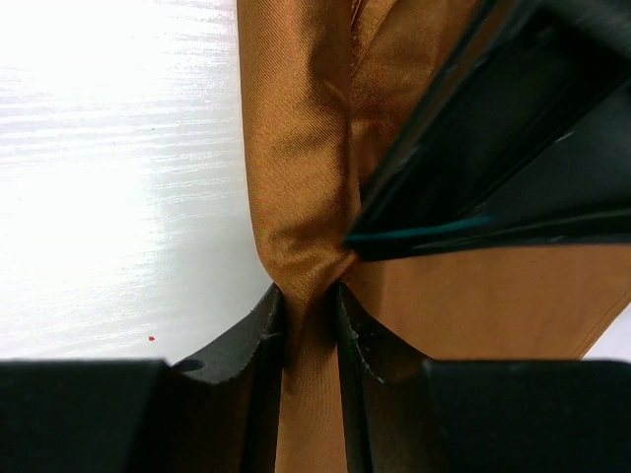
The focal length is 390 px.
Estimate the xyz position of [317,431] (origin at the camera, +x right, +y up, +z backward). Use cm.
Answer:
(0.2, -7.6, -15.1)

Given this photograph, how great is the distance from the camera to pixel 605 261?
19.4 centimetres

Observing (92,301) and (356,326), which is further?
(92,301)

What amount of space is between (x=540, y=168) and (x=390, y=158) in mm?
36

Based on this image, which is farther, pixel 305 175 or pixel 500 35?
pixel 305 175

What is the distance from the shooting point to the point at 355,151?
13.8cm

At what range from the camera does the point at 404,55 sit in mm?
135

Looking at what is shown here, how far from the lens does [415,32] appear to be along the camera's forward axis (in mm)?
134

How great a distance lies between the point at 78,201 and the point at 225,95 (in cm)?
6.0

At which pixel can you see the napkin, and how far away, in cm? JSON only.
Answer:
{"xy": [297, 139], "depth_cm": 12.5}

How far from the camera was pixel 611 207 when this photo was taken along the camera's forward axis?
9.0 centimetres

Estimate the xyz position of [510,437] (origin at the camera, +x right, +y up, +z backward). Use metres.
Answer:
(0.016, -0.016, -0.031)

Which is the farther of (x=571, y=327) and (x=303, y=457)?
(x=571, y=327)

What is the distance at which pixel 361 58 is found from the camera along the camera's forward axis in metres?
0.13

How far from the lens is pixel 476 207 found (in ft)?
0.33

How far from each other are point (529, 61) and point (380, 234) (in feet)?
0.19

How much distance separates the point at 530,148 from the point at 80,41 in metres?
0.13

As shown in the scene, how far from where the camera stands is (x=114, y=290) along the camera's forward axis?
0.448 feet
